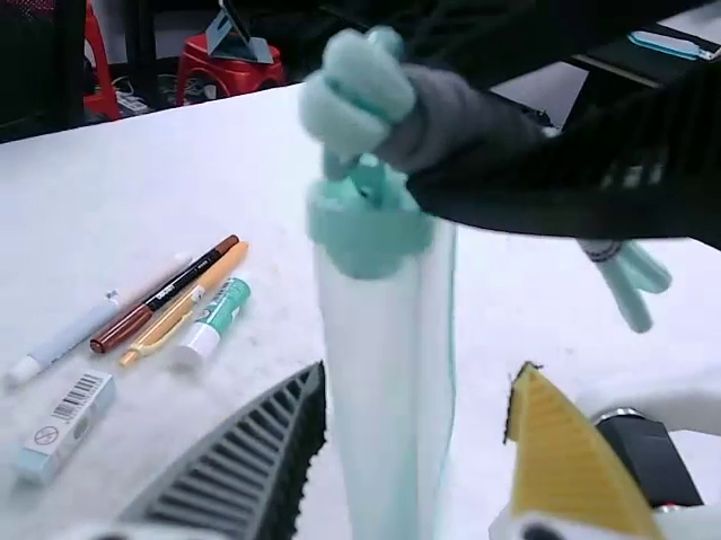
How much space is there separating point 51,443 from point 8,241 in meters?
0.19

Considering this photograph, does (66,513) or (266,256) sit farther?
(266,256)

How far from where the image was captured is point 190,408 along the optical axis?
0.29 meters

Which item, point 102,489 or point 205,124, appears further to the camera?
point 205,124

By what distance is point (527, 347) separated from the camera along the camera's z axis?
0.36 meters

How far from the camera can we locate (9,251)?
36.7cm

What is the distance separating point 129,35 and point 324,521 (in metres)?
2.03

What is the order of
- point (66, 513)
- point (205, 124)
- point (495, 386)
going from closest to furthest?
point (66, 513), point (495, 386), point (205, 124)

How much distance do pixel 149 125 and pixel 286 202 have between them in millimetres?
188

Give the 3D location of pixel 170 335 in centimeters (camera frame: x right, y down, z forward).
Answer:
(-12.2, 4.2, 32.9)

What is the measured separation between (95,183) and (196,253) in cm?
13.1

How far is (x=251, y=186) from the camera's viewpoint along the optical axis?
0.47 metres

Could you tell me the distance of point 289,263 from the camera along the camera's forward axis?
0.40 meters

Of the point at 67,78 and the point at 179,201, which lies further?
the point at 67,78

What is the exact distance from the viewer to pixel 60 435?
26.4cm

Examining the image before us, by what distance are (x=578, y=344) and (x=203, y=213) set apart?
314 millimetres

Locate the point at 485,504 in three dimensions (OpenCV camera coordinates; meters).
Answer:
(0.066, 0.124, 0.270)

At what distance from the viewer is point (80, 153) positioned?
474 millimetres

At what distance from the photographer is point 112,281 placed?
0.36m

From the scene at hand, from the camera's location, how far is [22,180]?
1.418ft

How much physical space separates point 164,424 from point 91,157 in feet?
0.99

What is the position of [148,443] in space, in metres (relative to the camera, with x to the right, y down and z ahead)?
(-0.113, 0.093, 0.273)

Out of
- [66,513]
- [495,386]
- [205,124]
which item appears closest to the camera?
[66,513]
